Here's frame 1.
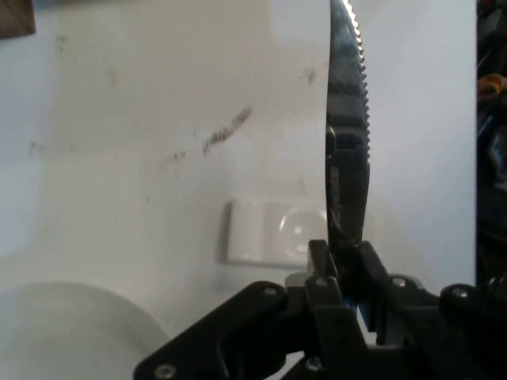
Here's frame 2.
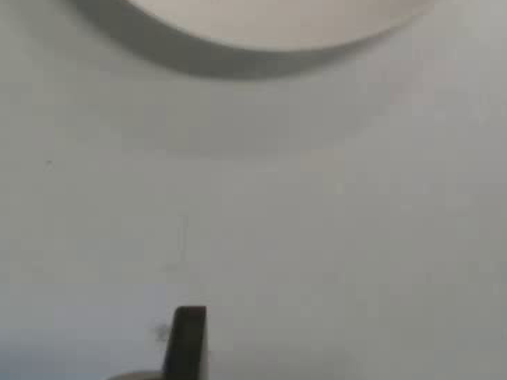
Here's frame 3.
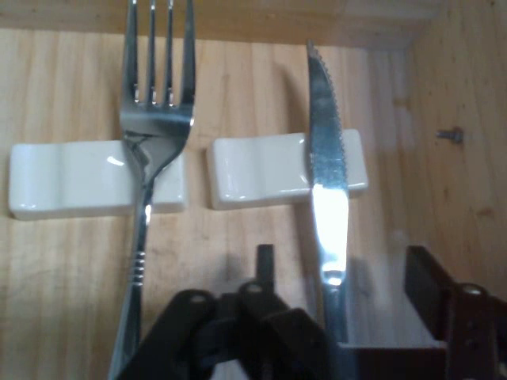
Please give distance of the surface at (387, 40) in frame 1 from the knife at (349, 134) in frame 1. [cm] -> 23.1cm
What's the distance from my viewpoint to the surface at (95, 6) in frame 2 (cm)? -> 29.2cm
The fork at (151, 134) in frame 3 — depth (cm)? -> 20.5cm
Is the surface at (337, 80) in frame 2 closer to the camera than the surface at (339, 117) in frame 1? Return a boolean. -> false
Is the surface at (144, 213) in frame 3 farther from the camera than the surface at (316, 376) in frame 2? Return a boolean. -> false
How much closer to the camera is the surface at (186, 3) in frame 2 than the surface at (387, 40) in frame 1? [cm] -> 9.1cm
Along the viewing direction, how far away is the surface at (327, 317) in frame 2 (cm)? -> 30.9cm
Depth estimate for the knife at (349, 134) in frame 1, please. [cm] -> 16.4cm
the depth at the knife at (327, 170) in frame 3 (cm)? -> 22.5cm
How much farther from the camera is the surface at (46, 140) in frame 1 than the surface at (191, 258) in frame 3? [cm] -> 11.3cm
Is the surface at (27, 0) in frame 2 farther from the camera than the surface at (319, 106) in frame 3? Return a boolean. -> true
